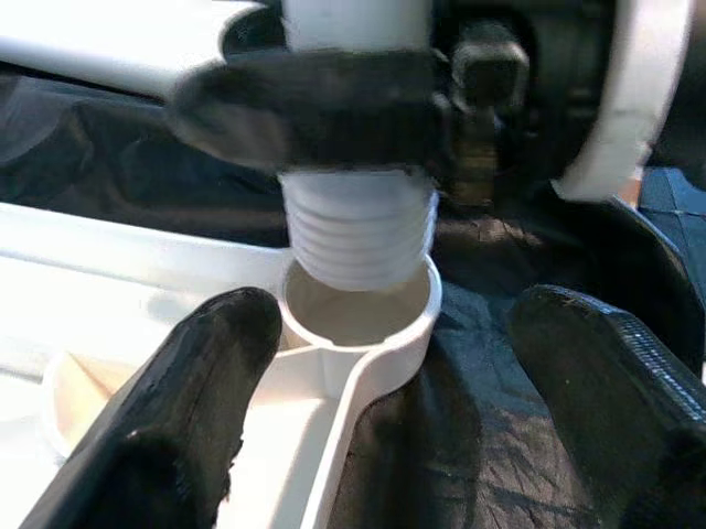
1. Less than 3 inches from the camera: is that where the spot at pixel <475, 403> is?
No.
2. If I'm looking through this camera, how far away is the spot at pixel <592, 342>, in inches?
2.9 inches.
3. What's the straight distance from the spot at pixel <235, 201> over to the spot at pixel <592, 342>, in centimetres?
16.5 centimetres.
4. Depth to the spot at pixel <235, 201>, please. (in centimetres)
20.1 centimetres.
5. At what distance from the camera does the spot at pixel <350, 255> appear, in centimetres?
11.6 centimetres.
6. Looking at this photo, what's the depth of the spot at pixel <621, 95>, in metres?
0.069 metres.
